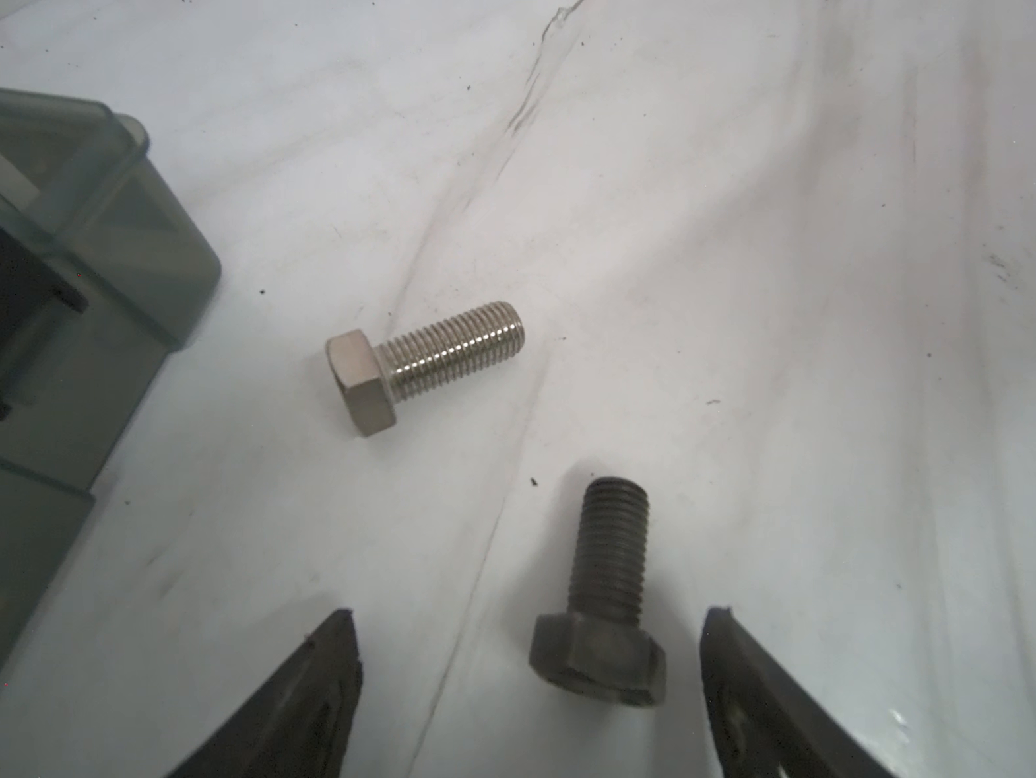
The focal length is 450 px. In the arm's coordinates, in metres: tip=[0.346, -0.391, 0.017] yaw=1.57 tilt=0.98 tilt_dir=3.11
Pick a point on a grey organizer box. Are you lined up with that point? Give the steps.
Grey organizer box: pixel (20, 159)
Going straight down, the gripper lands at: (528, 639)
Offset right in the image ≈ -0.132 m
Offset up in the image ≈ 0.103 m
Image right, in the arm's axes = (cos(yaw), sin(yaw)) = (cos(1.57), sin(1.57)) = (0.001, 1.000)
Image up, in the arm's axes = (-sin(yaw), cos(yaw)) = (-1.000, 0.001)
Move = offset right × image right + offset up × image up = -0.132 × (0.001, 1.000) + 0.103 × (-1.000, 0.001) = (-0.103, -0.132) m
Goal = tip + move = (0.346, -0.391) + (-0.103, -0.132) = (0.243, -0.523) m
Distance to move = √((-0.103)² + (-0.132)²) = 0.167 m
Lined up (within 0.02 m)? 0.167 ≥ 0.02, so no
